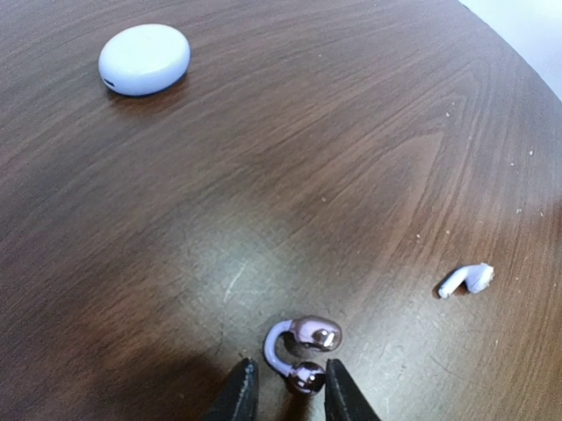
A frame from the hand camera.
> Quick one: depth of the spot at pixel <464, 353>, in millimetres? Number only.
120
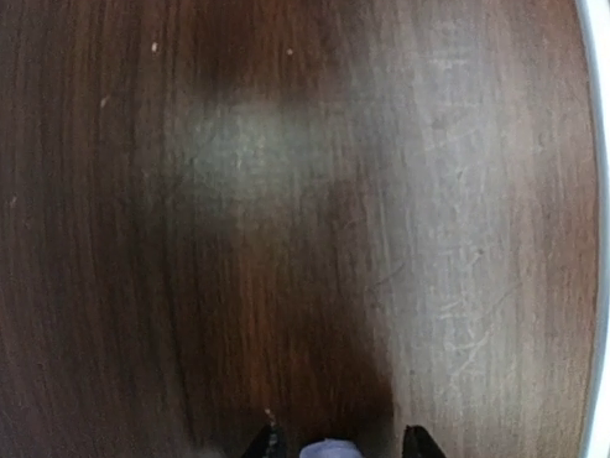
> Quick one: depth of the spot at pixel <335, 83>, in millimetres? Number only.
97
